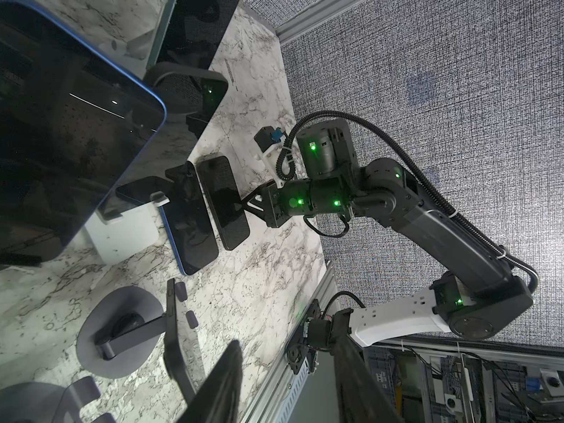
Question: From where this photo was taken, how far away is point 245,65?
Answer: approximately 537 mm

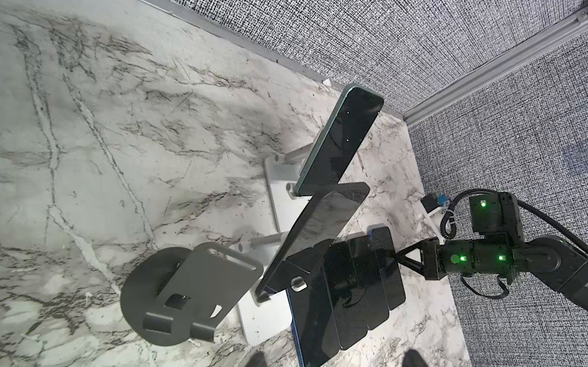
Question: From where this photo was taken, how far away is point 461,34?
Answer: approximately 586 mm

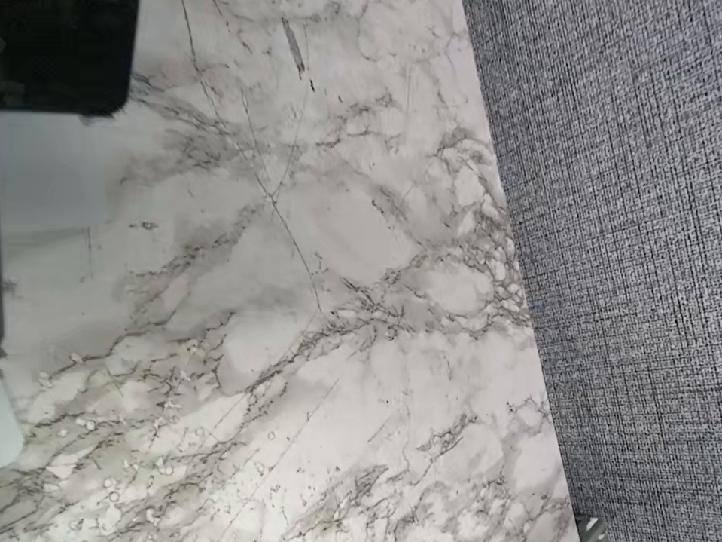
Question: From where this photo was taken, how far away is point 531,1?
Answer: approximately 676 mm

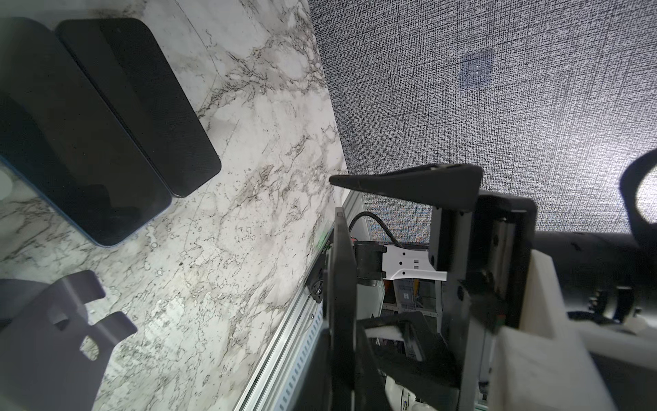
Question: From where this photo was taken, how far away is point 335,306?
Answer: approximately 69 mm

